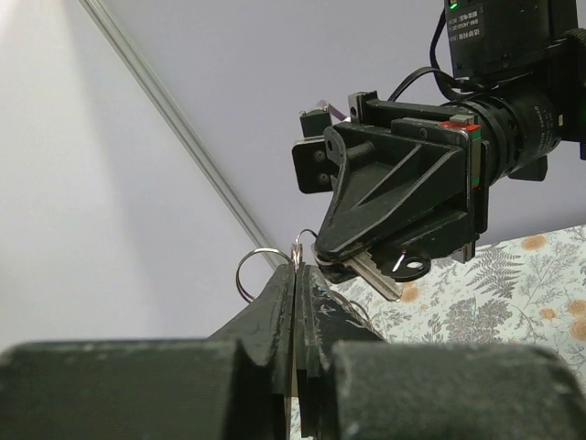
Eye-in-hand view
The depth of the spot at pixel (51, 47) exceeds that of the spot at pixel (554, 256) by 0.122 meters.
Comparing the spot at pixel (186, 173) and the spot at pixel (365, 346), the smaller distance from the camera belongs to the spot at pixel (365, 346).
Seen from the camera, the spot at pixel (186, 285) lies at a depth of 0.841 meters.
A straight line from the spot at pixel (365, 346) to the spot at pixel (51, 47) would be 0.911 meters long.
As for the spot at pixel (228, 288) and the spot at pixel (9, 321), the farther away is the spot at pixel (228, 288).
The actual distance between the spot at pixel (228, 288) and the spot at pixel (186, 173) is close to 0.282 meters.
